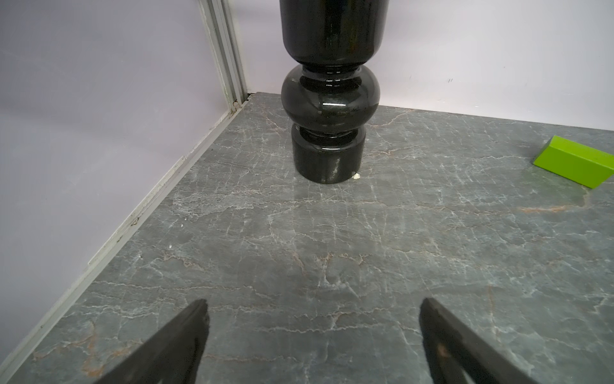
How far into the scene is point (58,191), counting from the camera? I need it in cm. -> around 21.3 cm
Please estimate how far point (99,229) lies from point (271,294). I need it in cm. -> around 22.3 cm
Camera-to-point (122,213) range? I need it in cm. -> around 27.3 cm
